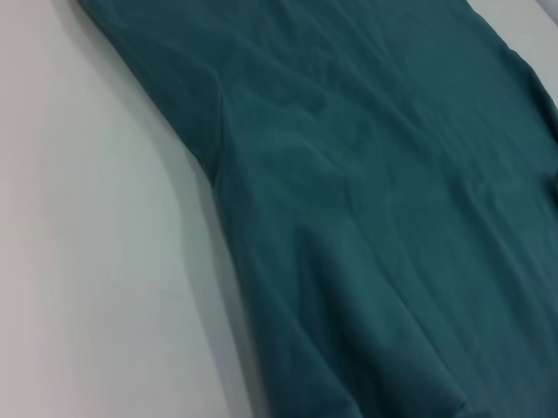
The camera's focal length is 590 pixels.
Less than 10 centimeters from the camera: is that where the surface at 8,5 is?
no
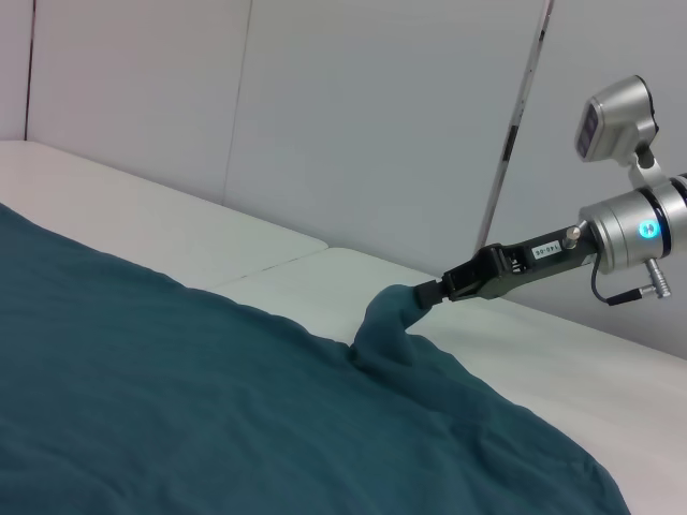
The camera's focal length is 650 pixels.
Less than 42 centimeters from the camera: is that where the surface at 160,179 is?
no
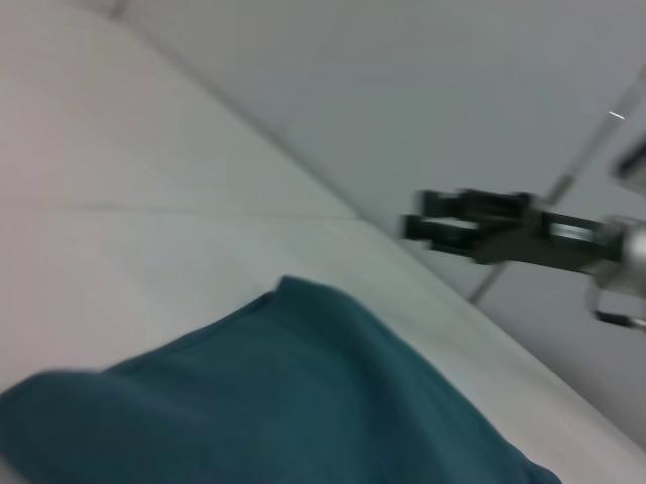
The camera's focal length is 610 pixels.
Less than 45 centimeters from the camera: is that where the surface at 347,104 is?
no
